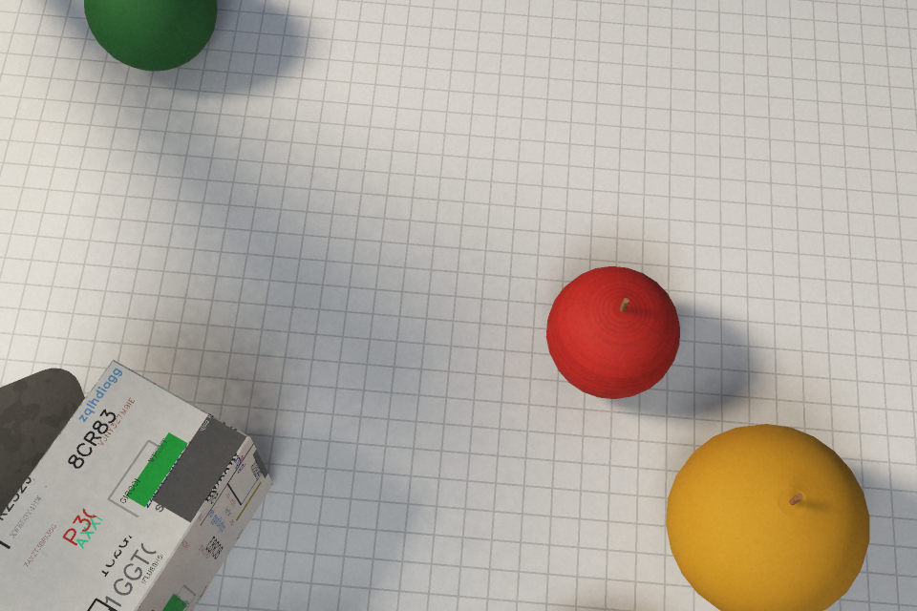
The photo places the spot at pixel (666, 493) at a depth of 54.2 cm.
From the lens, the spot at pixel (207, 553) is about 49.1 cm away.
The spot at pixel (681, 415) is at a depth of 55.7 cm.
